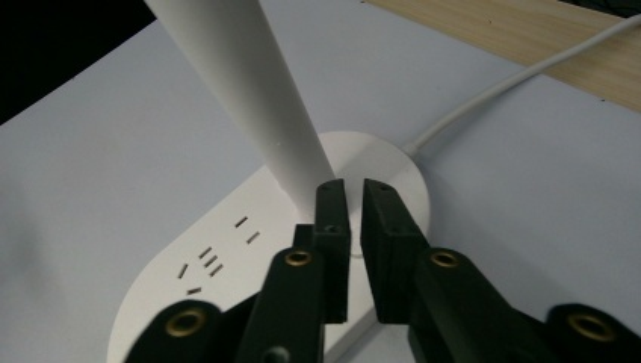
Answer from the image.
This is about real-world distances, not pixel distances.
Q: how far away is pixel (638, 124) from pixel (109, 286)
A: roughly 32.5 cm
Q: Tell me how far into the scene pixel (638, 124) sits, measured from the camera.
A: roughly 17.3 cm
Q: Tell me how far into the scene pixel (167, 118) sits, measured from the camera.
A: roughly 28.5 cm
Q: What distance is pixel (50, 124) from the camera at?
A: roughly 33.2 cm
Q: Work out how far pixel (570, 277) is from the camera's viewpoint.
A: roughly 14.8 cm
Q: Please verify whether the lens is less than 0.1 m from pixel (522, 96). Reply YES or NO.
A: NO
